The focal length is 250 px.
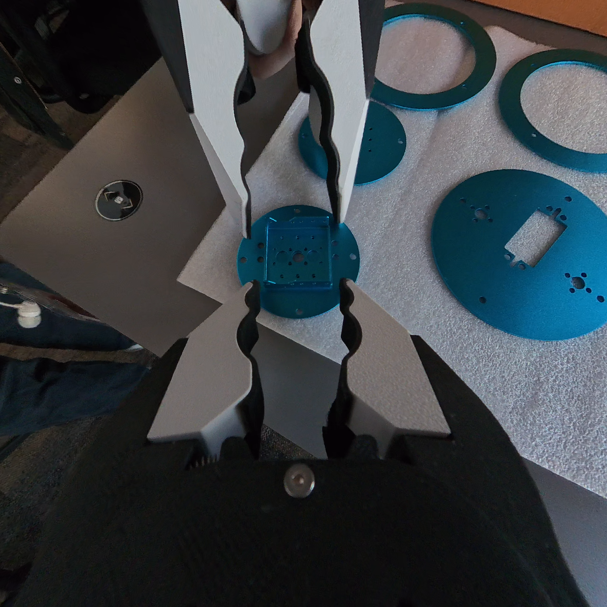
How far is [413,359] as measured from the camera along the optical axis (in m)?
0.08

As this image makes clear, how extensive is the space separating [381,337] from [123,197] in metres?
0.21

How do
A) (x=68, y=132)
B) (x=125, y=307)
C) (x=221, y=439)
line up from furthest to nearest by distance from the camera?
1. (x=68, y=132)
2. (x=125, y=307)
3. (x=221, y=439)

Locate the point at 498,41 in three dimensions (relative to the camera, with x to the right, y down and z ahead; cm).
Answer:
(16.3, -21.9, 21.3)

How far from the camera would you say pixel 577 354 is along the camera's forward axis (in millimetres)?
149

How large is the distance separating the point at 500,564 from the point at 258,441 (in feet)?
0.40

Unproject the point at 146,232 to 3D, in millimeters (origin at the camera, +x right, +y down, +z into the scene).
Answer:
(-111, -50, 180)

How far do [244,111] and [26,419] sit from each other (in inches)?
24.86

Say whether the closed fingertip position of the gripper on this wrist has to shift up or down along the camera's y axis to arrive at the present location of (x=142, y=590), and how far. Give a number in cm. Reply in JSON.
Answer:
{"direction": "down", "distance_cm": 5.6}

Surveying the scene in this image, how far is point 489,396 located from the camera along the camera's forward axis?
14.4 cm

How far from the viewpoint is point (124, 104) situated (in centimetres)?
21.1

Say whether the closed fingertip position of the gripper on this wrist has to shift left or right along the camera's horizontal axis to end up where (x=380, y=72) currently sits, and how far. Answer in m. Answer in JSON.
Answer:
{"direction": "right", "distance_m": 0.064}

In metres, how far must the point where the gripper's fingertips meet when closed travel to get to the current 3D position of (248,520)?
0.12

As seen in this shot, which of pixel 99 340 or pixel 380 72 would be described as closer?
pixel 380 72

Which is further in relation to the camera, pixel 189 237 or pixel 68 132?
pixel 68 132

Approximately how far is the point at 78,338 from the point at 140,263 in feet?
2.15

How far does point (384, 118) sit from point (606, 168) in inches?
6.25

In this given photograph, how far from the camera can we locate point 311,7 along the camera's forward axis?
0.407ft

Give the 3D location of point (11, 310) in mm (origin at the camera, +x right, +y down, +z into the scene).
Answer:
(-550, 13, 480)

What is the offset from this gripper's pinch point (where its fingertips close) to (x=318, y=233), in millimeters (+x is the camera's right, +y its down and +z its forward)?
(11, -33, 14)

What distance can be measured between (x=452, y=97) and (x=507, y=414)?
0.23 metres

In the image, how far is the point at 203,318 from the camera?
0.535ft

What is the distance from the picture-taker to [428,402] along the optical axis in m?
0.07

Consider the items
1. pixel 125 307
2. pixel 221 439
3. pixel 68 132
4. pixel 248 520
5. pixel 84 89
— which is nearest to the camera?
pixel 248 520

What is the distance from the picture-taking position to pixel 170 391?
73 mm

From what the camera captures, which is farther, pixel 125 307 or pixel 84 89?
pixel 84 89

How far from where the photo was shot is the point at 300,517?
4.5cm
